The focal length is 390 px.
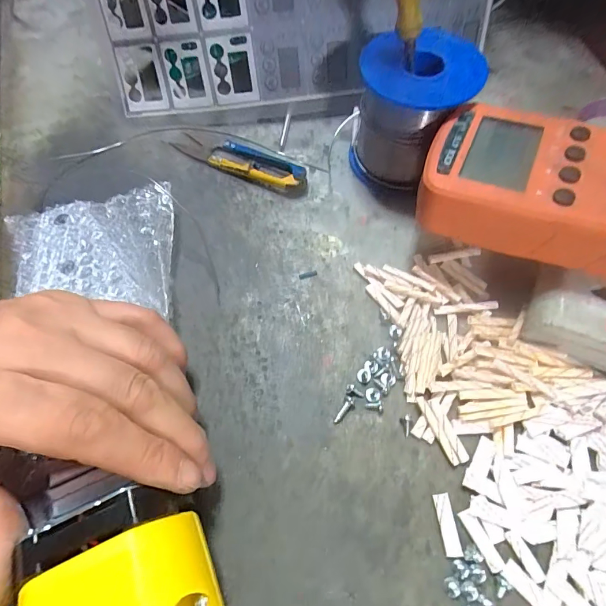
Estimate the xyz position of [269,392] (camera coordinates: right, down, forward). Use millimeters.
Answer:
(-16, 44, 190)

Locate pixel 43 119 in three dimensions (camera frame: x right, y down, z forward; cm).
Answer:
(-18.7, -13.2, 27.9)

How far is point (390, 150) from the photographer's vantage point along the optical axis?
225mm

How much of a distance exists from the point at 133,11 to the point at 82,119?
0.268 ft

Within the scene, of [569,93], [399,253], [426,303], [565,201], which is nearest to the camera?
[565,201]

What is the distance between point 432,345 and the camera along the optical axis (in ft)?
0.636

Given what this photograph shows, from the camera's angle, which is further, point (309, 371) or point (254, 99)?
point (254, 99)

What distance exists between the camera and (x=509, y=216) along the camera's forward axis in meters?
0.168

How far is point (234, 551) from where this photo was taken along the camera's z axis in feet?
0.527

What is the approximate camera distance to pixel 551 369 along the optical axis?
184 millimetres

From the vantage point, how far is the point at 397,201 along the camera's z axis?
0.241 m

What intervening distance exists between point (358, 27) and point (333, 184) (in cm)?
10.2

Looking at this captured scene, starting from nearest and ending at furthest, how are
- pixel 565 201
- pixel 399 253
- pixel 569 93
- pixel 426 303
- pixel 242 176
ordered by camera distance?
pixel 565 201, pixel 426 303, pixel 399 253, pixel 242 176, pixel 569 93

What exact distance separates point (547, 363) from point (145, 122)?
290 mm

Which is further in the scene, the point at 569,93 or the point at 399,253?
the point at 569,93

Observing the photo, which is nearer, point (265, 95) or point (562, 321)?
point (562, 321)

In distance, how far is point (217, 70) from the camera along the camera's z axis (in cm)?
25.6

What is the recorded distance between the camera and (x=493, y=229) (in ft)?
0.587

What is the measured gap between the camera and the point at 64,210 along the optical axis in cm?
22.5

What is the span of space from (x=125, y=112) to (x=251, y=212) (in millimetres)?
125

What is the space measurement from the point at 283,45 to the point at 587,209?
20.1cm

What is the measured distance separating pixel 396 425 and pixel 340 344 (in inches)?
1.88

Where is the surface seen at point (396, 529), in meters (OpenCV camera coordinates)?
(0.040, 0.096, 0.163)
